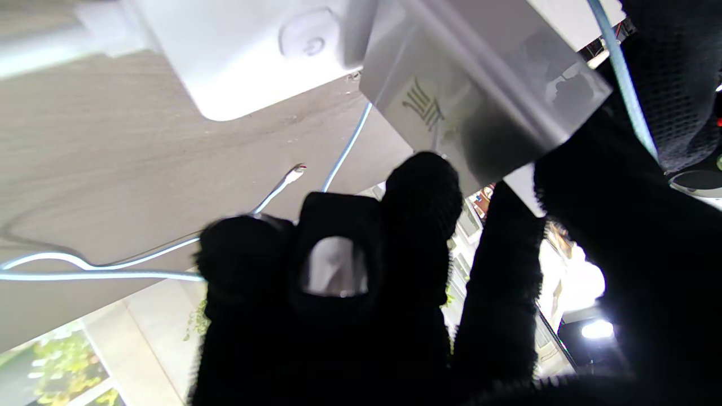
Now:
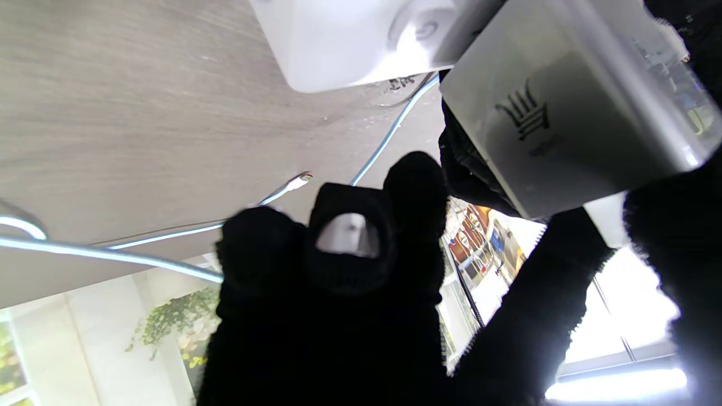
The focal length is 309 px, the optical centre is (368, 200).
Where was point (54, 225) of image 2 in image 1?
[88, 251]
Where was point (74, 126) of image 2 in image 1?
[66, 176]
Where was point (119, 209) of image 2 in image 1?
[136, 228]
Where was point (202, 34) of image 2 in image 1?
[140, 83]
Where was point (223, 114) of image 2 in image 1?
[192, 137]
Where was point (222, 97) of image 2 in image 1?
[184, 124]
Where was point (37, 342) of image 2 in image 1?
[110, 342]
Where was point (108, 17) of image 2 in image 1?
[53, 93]
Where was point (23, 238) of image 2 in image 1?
[65, 265]
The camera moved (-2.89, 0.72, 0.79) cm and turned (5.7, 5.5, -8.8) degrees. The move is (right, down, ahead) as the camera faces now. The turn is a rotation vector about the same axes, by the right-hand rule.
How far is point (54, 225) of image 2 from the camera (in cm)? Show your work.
Match in image 1: (88, 251)
Lens distortion: small
With the camera's turn undone = (88, 251) rotated by (-5.7, -5.5, 8.8) degrees = (16, 238)
Shift in x = 16 - 54 = -38 px
Pixels from centre = 16 - 368 = -352 px
Depth = (focal length × move right - pixels from centre × move ahead) / shift = (309 × (-2.89) - (-352) × 0.79) / (-38) = (-893.01 - (-278.08)) / (-38) = -614.93 / (-38) = 16.2 cm
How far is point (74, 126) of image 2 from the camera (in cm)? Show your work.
Match in image 1: (66, 176)
Lens distortion: small
With the camera's turn undone = (66, 176) rotated by (-5.7, -5.5, 8.8) degrees = (12, 153)
Shift in x = 12 - 74 = -62 px
Pixels from centre = 12 - 368 = -356 px
Depth = (focal length × move right - pixels from centre × move ahead) / shift = (309 × (-2.89) - (-356) × 0.79) / (-62) = (-893.01 - (-281.24)) / (-62) = -611.77 / (-62) = 9.9 cm
